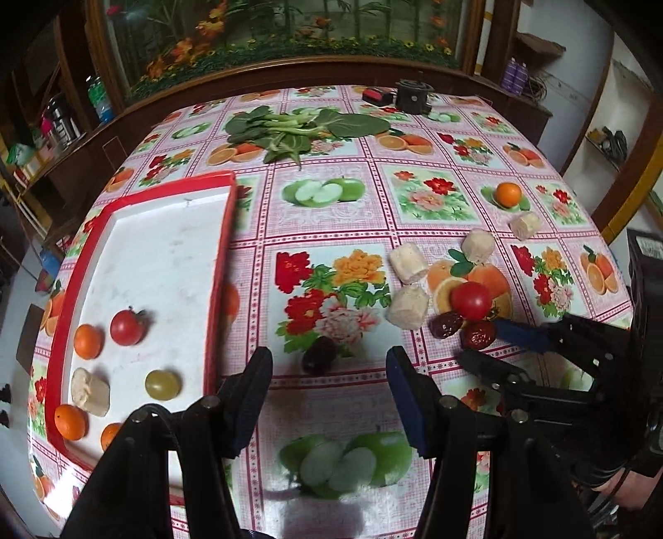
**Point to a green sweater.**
Green sweater not visible

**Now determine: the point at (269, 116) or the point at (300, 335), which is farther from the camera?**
The point at (269, 116)

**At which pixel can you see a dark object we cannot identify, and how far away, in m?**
(412, 96), 0.35 m

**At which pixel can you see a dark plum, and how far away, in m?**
(318, 353), 0.16 m

